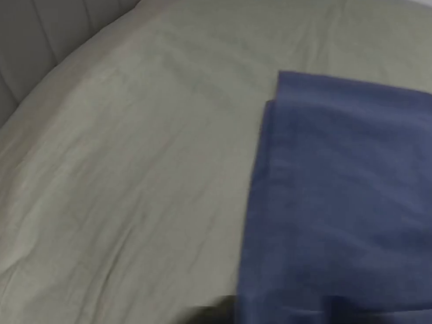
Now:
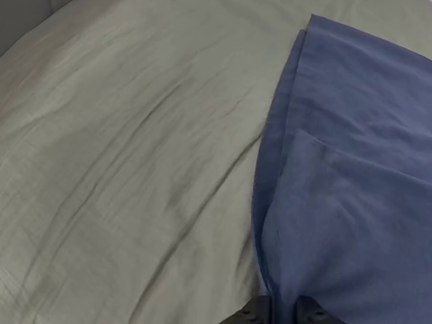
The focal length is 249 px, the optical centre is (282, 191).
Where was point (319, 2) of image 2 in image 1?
[288, 42]
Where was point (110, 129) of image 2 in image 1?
[76, 292]
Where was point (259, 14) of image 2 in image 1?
[218, 83]
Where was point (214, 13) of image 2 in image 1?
[167, 93]
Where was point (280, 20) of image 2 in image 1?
[244, 85]
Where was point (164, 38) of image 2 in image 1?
[114, 146]
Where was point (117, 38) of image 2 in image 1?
[69, 150]
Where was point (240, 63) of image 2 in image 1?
[198, 174]
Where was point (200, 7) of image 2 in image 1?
[152, 87]
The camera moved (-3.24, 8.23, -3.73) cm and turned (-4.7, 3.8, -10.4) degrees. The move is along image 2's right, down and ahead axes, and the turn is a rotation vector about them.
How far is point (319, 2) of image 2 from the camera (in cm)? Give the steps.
Match in image 1: (288, 42)
Lens distortion: too large to triangulate
Depth by eye ≈ 33.9 cm
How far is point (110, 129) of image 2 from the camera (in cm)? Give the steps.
Match in image 1: (76, 292)
Lens distortion: too large to triangulate
Depth by eye ≈ 16.1 cm
